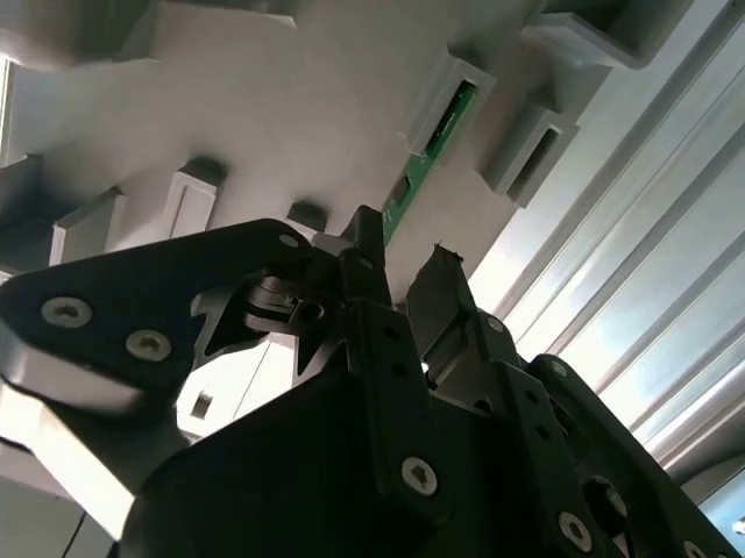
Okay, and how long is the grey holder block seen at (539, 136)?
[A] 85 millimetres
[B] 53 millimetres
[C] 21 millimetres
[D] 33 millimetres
D
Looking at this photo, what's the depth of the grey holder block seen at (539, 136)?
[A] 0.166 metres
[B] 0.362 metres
A
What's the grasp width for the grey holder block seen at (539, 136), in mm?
22 millimetres
